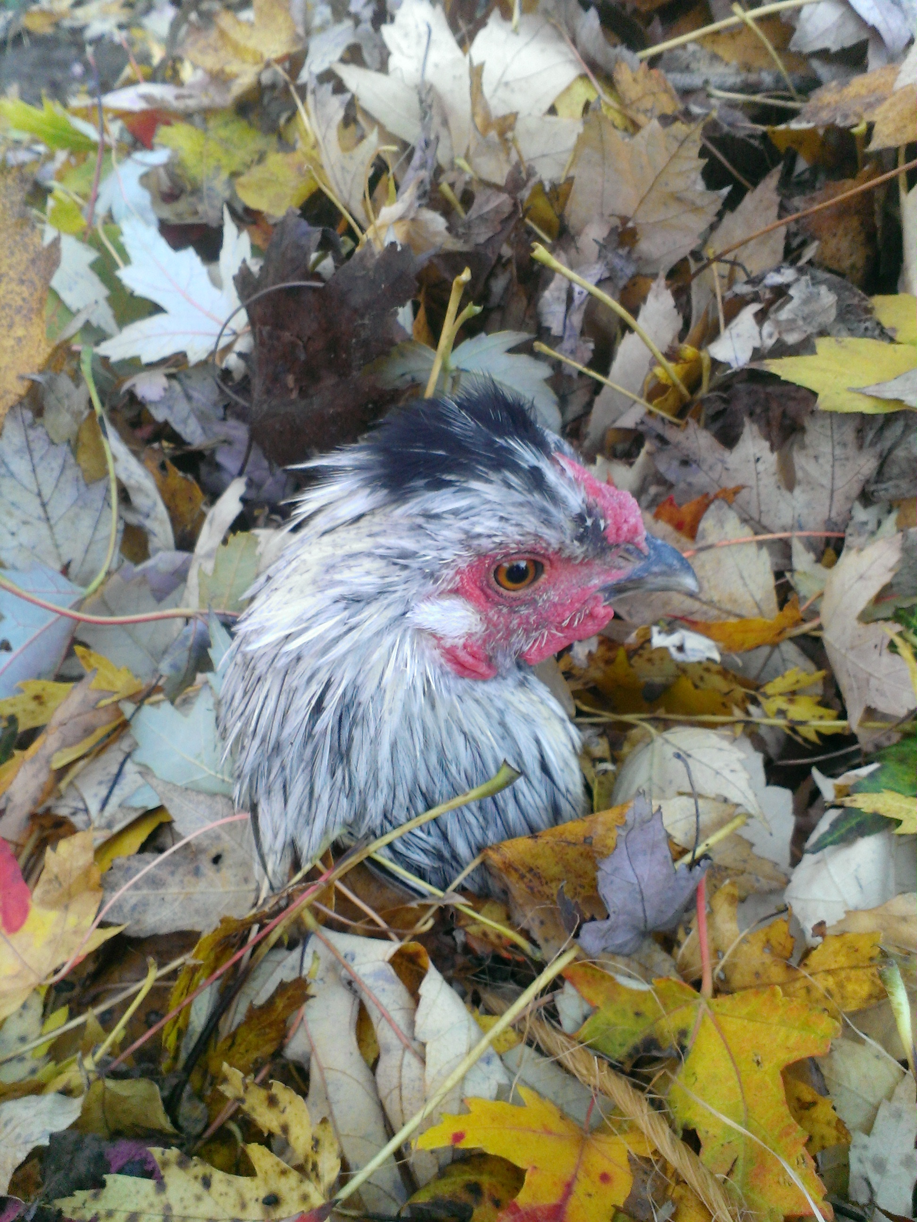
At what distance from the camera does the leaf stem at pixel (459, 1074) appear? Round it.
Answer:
17 cm
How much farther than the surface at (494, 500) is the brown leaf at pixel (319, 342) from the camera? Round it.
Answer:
5 cm
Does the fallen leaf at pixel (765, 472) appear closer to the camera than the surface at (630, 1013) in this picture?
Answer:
Nope
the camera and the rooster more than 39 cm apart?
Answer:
Nope
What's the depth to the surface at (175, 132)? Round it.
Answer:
30 cm
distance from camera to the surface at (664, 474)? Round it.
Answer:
24 cm
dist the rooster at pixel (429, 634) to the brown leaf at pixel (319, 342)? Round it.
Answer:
9 cm
